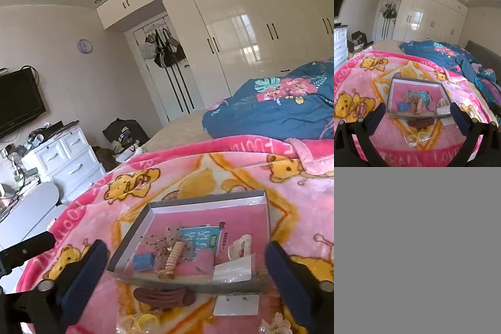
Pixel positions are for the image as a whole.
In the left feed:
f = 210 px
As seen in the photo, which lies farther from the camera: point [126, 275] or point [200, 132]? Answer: point [200, 132]
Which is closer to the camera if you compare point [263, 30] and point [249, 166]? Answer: point [249, 166]
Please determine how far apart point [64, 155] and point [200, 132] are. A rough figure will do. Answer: 108 cm
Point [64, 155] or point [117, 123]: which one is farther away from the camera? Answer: point [117, 123]
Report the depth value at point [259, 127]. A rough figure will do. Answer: 59 cm
